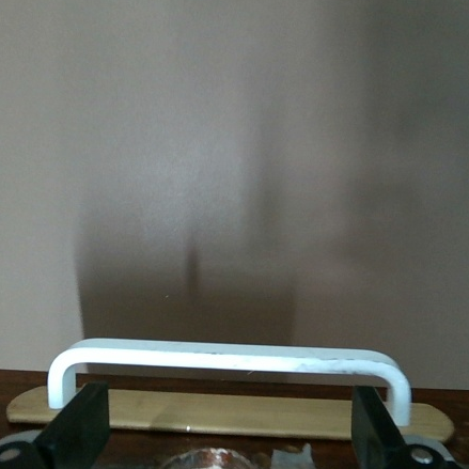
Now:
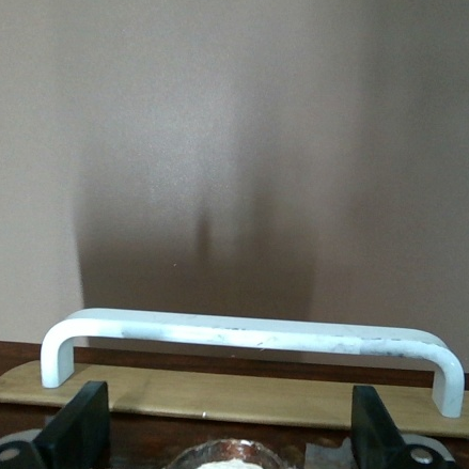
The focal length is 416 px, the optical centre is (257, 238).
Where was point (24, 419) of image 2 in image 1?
hidden
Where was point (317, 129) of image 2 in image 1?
[292, 173]
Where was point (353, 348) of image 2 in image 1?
[313, 368]
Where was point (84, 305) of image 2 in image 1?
[84, 335]
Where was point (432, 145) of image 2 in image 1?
[394, 185]
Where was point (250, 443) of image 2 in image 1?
[227, 451]
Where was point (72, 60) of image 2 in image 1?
[73, 116]
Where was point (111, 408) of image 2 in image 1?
[109, 427]
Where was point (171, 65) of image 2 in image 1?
[161, 120]
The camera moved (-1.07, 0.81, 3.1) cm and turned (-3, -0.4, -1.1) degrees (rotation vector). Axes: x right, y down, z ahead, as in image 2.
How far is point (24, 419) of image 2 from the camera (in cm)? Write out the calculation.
Same point in image 1: hidden, so can't triangulate
Depth ~ 16.6 cm
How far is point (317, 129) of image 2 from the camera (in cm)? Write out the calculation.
Same point in image 1: (292, 173)
Lens distortion: small
With the camera's turn undone = (292, 173) rotated by (3, 0.4, 1.1) degrees = (297, 151)
Disparity in y = 151 - 129 = 22 px
Pixels from centre = 151 - 238 = -87 px
Depth = (focal length * move down - pixels from centre * move ahead) / disparity = (416 * 0.81 - (-87) * 3.1) / 22 = (336.96 - (-269.7)) / 22 = 606.66 / 22 = 27.6 cm
